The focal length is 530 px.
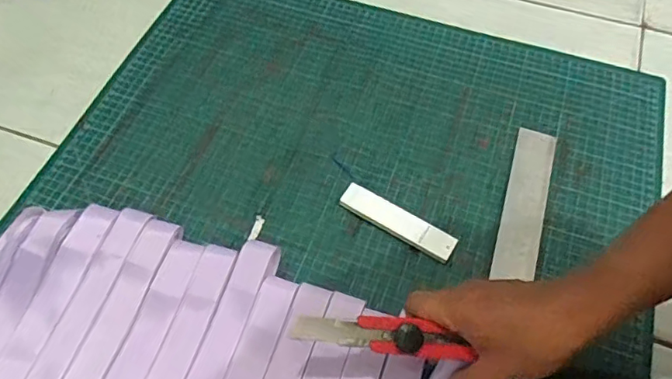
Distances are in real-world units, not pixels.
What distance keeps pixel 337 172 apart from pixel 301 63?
0.153 m

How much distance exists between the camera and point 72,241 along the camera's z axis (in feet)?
1.581

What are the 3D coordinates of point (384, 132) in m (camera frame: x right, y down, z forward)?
(0.052, -0.061, 0.573)

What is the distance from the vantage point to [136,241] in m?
0.487

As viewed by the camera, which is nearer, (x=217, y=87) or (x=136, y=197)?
(x=136, y=197)

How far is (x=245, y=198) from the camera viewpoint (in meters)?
0.532

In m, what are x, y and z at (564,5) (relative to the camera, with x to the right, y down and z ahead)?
(0.291, -0.234, 0.680)

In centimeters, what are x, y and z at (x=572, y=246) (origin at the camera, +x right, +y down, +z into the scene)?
(22.3, 5.4, 50.3)

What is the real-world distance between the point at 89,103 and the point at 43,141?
0.211 feet

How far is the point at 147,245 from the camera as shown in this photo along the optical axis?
1.593ft

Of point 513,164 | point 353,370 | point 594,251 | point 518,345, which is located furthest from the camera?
point 513,164

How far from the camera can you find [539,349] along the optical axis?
367 mm

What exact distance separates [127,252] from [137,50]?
0.274 meters

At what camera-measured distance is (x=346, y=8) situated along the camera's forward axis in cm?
66.8

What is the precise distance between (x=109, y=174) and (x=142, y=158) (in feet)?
0.118

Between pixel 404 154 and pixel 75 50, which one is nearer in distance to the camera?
pixel 404 154

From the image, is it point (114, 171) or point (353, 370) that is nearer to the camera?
point (353, 370)

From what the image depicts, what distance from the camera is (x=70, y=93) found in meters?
0.604

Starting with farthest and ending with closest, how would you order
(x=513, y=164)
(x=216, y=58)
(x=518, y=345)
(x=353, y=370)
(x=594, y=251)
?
(x=216, y=58) → (x=513, y=164) → (x=594, y=251) → (x=353, y=370) → (x=518, y=345)

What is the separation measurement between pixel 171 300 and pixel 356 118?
0.268 m

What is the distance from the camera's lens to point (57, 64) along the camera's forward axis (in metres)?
0.628

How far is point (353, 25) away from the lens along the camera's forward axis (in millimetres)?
648

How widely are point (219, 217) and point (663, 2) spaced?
61.2 cm
